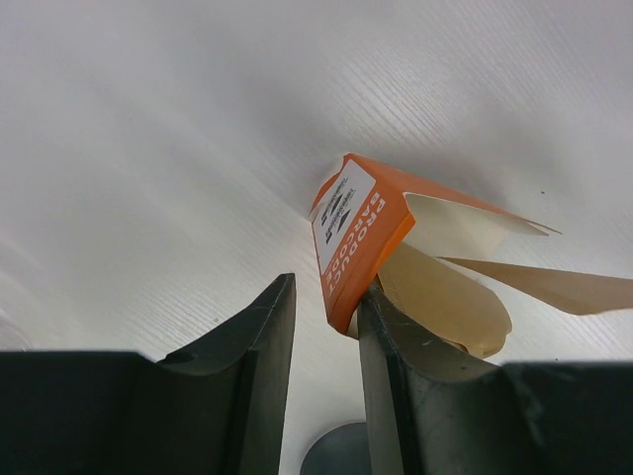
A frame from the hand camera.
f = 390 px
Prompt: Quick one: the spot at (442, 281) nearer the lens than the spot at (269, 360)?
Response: no

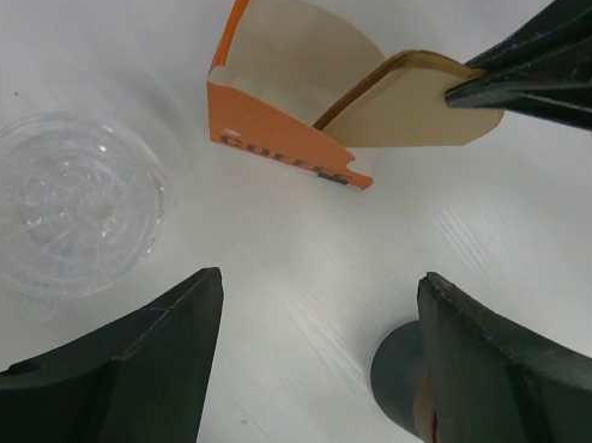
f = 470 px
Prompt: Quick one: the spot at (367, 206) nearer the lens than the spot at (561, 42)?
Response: no

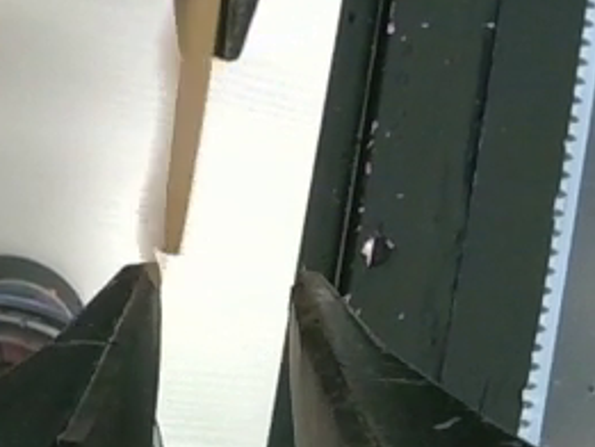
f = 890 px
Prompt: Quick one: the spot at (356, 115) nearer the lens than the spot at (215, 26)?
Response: no

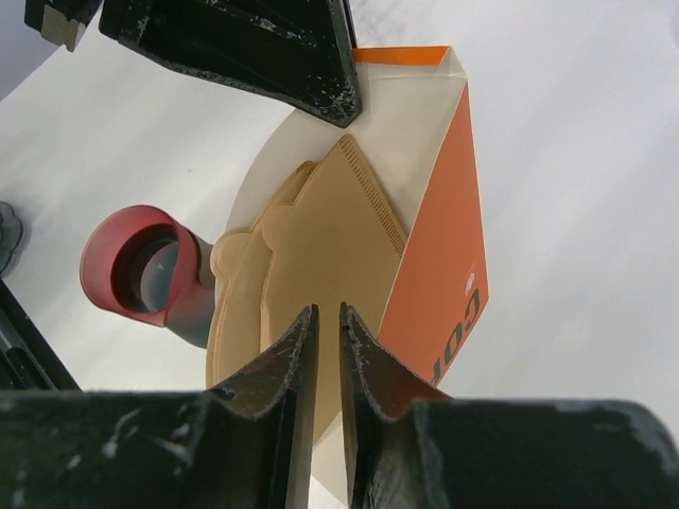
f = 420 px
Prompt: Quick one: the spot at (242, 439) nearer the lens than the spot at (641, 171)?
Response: yes

